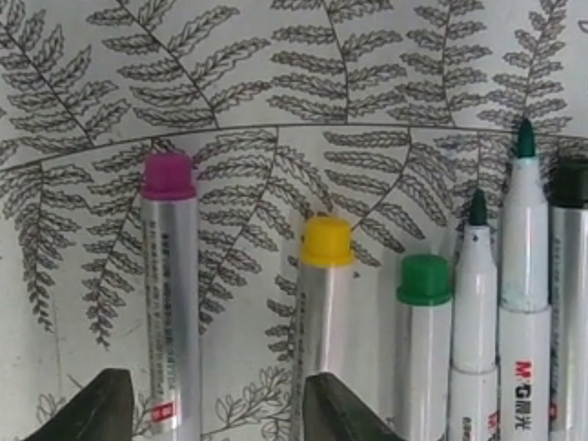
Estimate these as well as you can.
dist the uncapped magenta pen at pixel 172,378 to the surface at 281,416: 0.025 meters
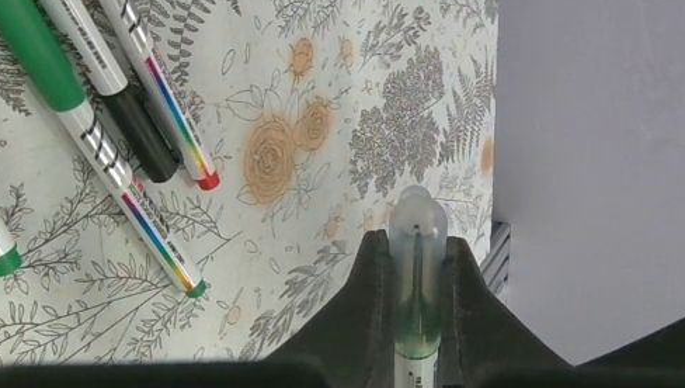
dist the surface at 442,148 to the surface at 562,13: 0.227 meters
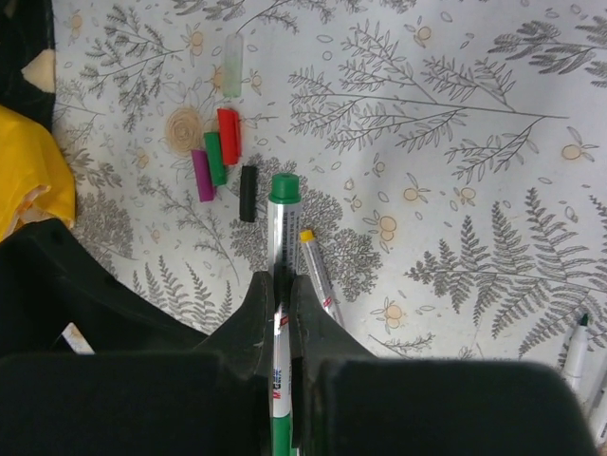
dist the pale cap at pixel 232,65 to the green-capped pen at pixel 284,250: 0.221 meters
